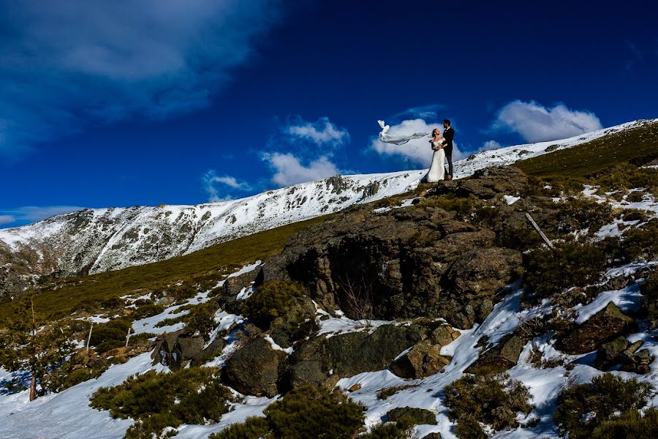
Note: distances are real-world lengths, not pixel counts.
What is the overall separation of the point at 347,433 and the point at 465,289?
24.4 feet

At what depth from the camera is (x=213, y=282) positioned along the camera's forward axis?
45.1 m

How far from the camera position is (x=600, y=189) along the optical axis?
21.4 m

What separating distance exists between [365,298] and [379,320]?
1.64m

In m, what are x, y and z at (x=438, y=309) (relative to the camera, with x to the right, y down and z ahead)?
(4.72, 3.90, 14.78)

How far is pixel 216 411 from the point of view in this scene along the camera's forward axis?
48.2 ft

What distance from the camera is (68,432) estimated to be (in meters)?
16.4

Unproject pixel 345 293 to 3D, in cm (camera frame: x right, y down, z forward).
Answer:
(93, 417, 1944)

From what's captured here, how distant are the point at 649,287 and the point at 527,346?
3.57m

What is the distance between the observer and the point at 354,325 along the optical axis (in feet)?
53.9

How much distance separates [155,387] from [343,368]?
10427 mm

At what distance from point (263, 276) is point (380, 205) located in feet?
32.0

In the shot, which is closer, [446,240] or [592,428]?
[592,428]

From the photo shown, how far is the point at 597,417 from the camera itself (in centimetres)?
725

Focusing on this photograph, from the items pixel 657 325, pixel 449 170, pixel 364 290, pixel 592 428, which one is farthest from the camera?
pixel 449 170

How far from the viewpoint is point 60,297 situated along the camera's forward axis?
76.1 m

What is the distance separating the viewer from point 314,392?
13086mm

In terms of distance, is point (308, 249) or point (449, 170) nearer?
point (308, 249)

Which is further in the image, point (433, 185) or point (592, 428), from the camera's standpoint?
point (433, 185)

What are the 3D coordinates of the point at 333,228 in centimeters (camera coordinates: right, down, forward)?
(27, 62, 2330)

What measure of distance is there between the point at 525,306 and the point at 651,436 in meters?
6.17

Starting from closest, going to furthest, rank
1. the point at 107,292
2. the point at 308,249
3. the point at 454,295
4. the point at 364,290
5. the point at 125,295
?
the point at 454,295 < the point at 364,290 < the point at 308,249 < the point at 125,295 < the point at 107,292

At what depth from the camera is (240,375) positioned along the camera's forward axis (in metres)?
15.9
